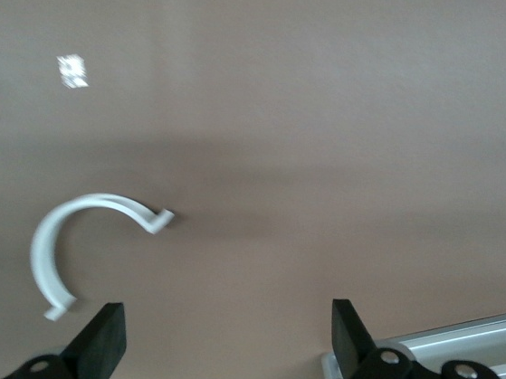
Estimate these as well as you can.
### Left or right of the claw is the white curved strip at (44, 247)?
left

